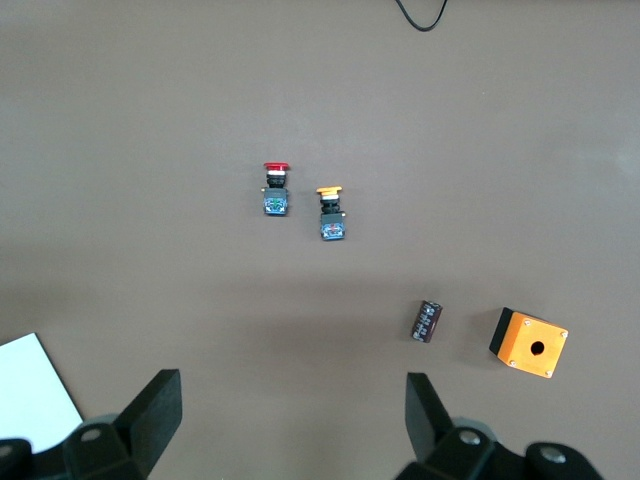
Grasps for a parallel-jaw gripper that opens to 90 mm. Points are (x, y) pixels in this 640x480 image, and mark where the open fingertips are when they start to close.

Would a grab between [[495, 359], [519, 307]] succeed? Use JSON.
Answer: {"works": true}

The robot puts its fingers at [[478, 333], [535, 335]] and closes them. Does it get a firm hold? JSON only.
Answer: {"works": false, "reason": "finger_hits_object"}

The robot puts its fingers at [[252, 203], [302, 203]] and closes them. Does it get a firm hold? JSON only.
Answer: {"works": true}

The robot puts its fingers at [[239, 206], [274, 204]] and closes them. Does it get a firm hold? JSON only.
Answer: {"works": false, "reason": "finger_hits_object"}

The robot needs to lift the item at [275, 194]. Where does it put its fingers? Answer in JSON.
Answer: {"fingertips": [[259, 201], [294, 201]]}

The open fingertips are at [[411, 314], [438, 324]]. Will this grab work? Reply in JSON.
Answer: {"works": true}

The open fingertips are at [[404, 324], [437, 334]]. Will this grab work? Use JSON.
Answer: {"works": true}

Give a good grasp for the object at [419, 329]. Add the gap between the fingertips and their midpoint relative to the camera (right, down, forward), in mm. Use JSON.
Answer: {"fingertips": [[404, 308], [444, 328]], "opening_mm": 74, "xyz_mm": [165, 125, 624]}

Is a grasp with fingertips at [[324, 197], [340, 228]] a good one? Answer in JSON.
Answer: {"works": false, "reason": "too_narrow"}

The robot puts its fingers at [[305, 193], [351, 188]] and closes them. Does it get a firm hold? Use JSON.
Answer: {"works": true}

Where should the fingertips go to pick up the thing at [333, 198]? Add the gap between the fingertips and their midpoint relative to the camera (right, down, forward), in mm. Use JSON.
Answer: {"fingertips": [[315, 215], [349, 211]], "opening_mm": 54, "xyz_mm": [15, -44, 605]}

